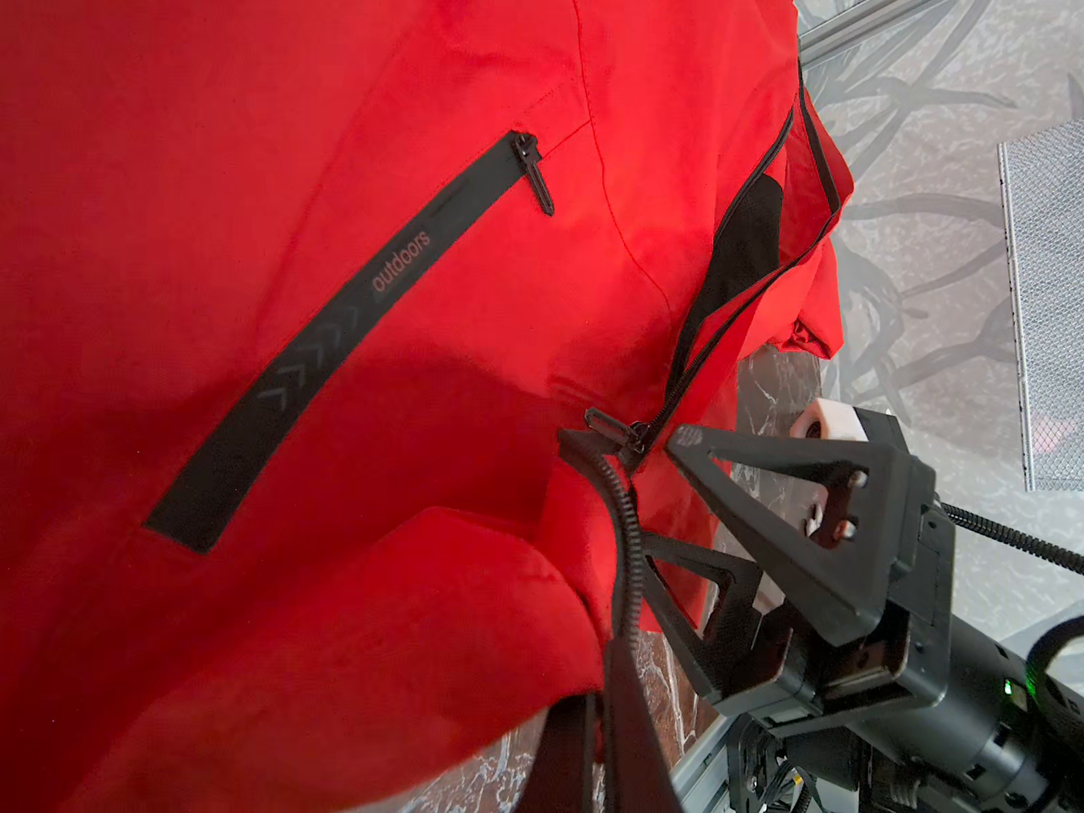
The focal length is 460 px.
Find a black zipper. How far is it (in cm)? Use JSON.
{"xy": [194, 512], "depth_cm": 11.4}
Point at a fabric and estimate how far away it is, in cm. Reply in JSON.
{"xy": [203, 156], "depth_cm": 11.2}
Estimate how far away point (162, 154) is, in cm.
10.7
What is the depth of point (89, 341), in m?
0.099
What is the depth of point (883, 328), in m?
0.649
